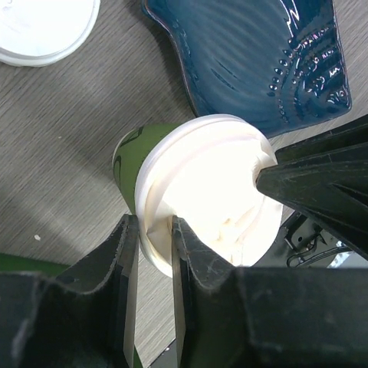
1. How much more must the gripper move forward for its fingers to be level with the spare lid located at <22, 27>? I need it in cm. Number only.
10.0
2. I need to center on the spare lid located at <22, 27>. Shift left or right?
left
